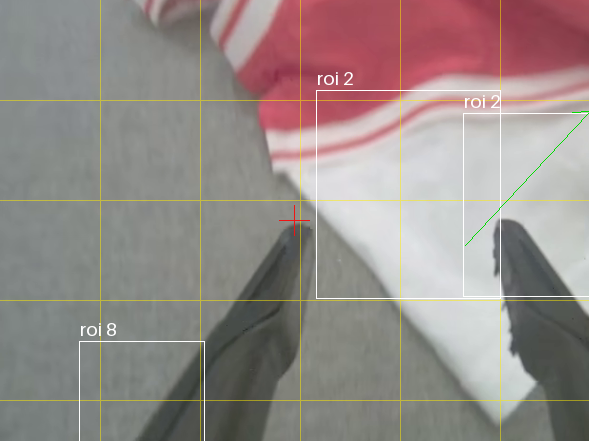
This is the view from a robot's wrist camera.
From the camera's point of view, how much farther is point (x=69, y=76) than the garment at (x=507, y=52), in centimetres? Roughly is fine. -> 5
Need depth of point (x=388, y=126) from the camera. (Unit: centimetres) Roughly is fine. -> 18
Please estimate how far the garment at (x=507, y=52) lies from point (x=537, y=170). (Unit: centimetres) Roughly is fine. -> 5
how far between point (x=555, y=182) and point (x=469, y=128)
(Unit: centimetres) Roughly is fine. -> 4
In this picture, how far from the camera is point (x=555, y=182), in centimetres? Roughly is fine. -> 16
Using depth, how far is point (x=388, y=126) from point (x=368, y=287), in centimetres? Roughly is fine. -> 6
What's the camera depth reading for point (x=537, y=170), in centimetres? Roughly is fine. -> 16
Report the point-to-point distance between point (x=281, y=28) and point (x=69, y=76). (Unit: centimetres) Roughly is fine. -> 10
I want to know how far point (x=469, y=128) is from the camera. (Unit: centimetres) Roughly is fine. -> 17
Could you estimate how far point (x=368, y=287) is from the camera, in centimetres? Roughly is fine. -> 17
